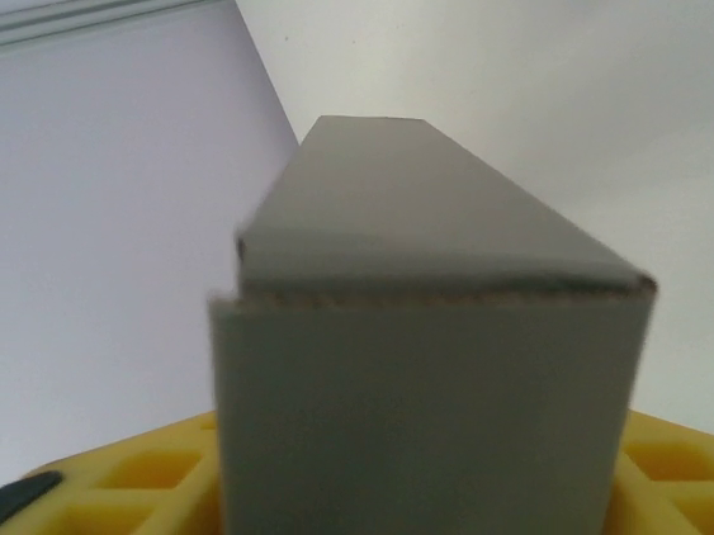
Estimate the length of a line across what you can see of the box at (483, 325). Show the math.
Actual size ≈ 4.3 cm
Edges: (211, 325), (647, 325)
Apparent size = 647 − 211 = 436 px
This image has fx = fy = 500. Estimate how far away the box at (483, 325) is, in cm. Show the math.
Depth = focal length × actual size / apparent size = 500 × 4.3 / 436 = 4.9 cm
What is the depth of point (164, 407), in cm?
69.0
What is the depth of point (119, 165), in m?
0.663
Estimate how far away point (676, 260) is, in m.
0.252
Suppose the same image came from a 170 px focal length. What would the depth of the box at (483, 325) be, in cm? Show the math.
Depth = focal length × actual size / apparent size = 170 × 4.3 / 436 = 1.7 cm
